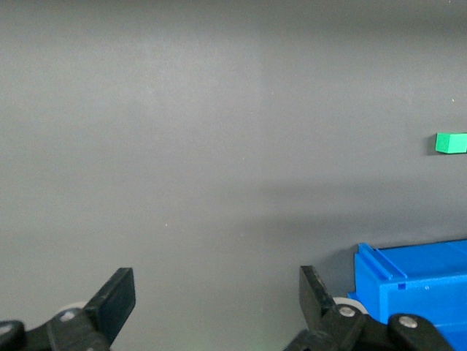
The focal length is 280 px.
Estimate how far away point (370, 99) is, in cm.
53.5
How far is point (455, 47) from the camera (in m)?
0.515
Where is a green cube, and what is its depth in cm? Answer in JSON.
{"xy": [452, 142], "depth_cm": 51.6}
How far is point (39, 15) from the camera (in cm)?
50.4
